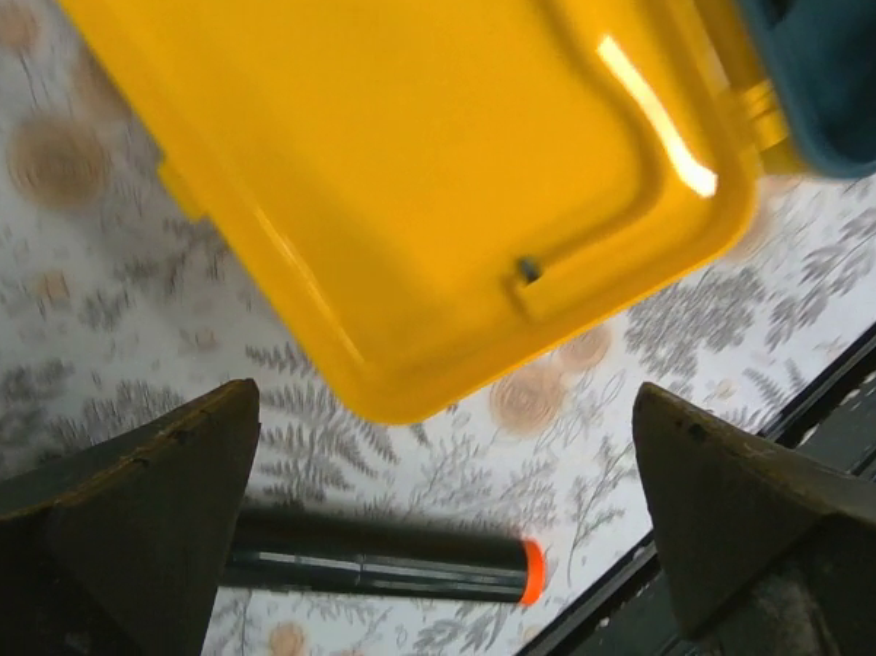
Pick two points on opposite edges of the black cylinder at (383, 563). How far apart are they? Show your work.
Physical size ~ 3.4 cm
Edge pixels: (381, 597), (386, 520)
Size in pixels = sqrt((386 - 381)**2 + (597 - 520)**2) = 77 px
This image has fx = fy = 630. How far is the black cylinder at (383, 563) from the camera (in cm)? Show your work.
Distance = focal length * physical size / size in pixels = 630 * 3.4 / 77 = 27.8 cm
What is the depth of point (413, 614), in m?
0.33
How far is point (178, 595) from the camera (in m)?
0.10
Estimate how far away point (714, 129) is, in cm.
20.0
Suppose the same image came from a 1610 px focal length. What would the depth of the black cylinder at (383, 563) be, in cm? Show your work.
Distance = focal length * physical size / size in pixels = 1610 * 3.4 / 77 = 71.1 cm
